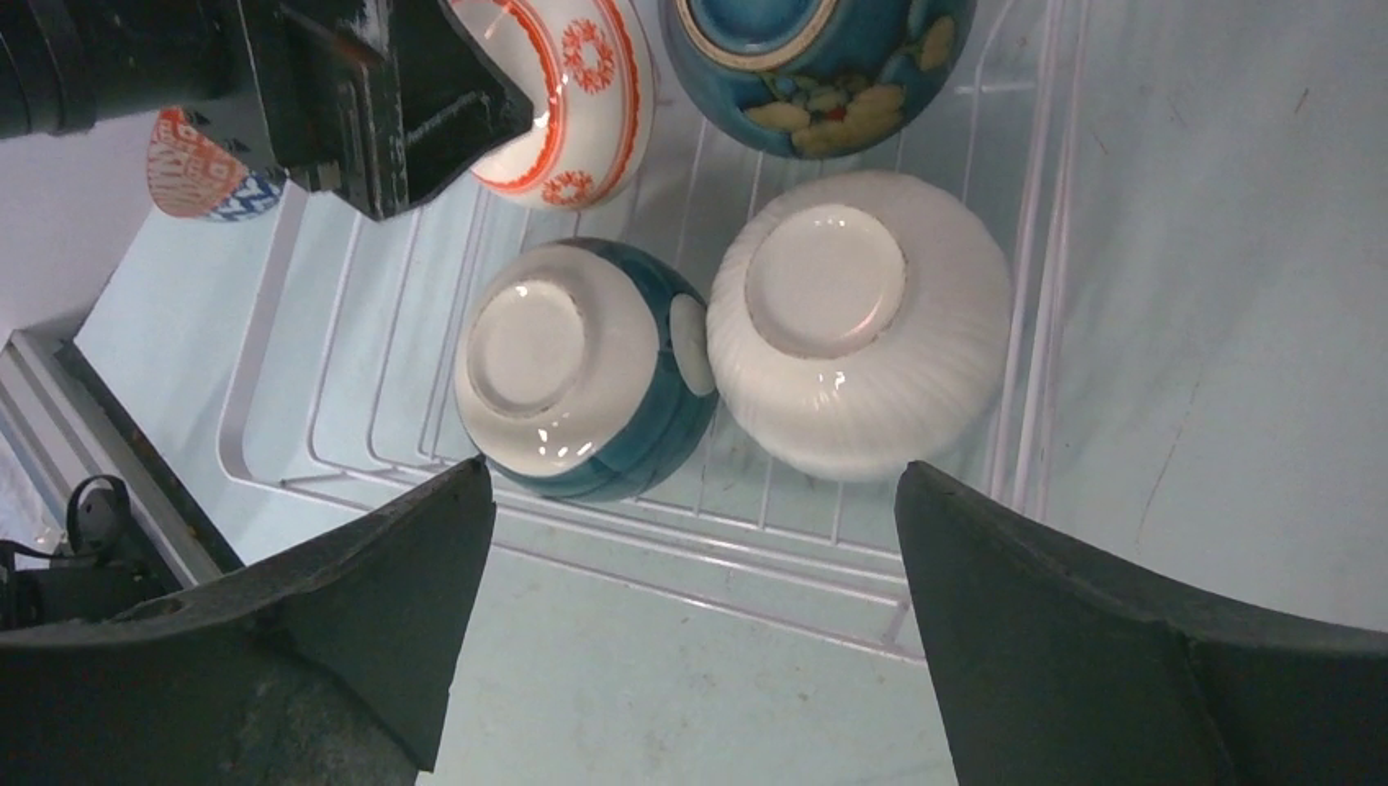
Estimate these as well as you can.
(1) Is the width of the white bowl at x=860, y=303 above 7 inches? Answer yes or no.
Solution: No.
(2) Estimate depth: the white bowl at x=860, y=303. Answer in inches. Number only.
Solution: 9
